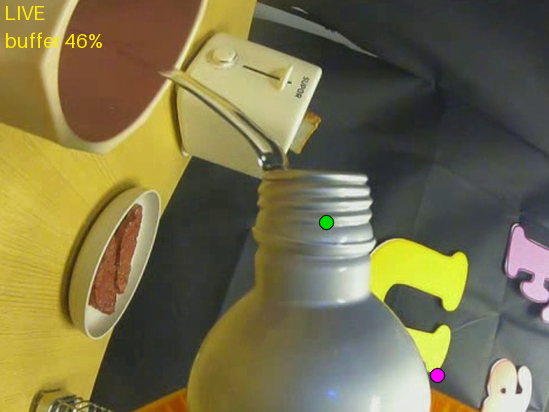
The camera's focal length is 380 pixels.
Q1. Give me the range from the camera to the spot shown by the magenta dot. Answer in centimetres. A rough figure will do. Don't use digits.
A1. seventy-eight centimetres

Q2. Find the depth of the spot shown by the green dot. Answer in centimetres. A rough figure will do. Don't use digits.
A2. nine centimetres

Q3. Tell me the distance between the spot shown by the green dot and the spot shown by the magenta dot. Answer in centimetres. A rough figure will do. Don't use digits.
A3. ninety-two centimetres

